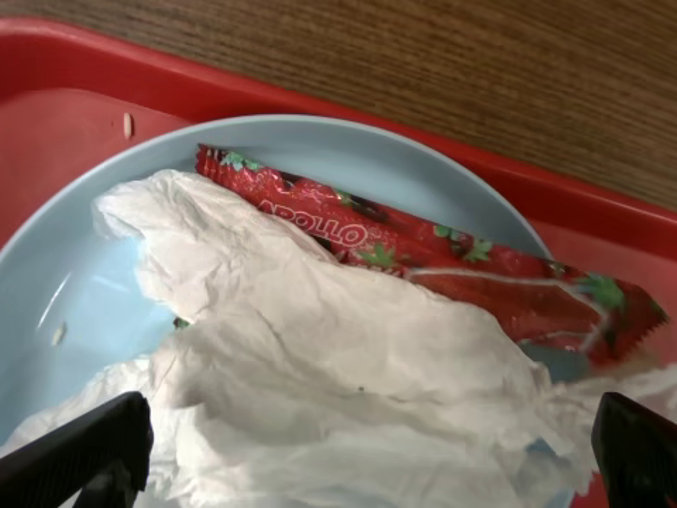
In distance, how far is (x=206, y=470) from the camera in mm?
122

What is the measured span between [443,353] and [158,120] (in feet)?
0.353

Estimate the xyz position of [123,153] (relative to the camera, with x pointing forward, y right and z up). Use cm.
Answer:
(12.7, -5.7, 2.7)

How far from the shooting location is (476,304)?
0.133 meters

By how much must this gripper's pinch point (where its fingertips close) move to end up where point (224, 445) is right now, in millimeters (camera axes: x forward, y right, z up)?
(26, -36, -16)

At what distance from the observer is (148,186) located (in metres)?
0.131

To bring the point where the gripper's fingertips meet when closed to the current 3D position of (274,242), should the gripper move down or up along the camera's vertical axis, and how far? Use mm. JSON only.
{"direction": "up", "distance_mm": 37}

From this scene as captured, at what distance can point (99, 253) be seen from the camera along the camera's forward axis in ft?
0.459

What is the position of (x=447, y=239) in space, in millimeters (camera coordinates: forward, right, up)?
(130, 32, 4)

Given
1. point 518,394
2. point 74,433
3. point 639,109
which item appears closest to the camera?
point 74,433

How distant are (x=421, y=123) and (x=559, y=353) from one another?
85 mm

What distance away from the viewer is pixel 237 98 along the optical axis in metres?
0.130

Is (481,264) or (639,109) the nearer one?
(481,264)

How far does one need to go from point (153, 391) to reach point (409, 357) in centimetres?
7.2

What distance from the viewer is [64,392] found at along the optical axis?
0.145 metres

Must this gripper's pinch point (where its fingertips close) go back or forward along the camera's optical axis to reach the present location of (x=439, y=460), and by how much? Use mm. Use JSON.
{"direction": "forward", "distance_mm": 32}

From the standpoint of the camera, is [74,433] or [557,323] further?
[557,323]

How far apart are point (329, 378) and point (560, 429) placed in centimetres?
7.0

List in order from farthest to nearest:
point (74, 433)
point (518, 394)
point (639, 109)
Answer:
point (639, 109) → point (518, 394) → point (74, 433)

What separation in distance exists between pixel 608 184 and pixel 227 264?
0.440 feet

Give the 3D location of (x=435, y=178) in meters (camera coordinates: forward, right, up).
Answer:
(0.136, 0.029, 0.023)

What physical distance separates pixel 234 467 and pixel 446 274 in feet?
0.255

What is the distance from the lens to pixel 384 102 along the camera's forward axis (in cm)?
14.7

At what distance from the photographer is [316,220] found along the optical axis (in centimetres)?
13.4

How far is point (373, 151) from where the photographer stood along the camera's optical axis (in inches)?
5.31

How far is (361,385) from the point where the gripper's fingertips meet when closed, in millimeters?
38
